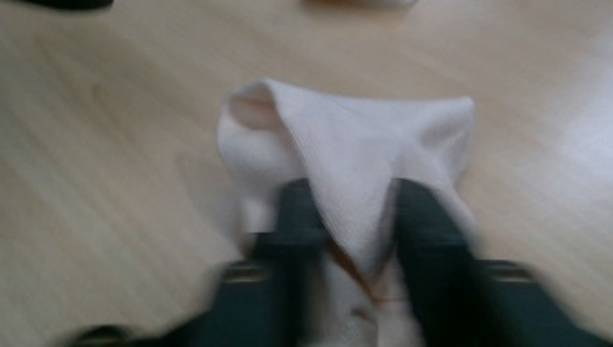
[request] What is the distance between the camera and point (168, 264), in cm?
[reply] I'd say 13.6 cm.
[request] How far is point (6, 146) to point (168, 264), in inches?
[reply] approx 3.5 in
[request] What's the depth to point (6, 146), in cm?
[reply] The depth is 16.4 cm.
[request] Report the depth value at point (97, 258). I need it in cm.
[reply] About 13.7 cm from the camera.
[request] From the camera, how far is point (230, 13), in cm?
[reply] Roughly 22.3 cm.
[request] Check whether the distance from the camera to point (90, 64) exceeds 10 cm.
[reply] Yes
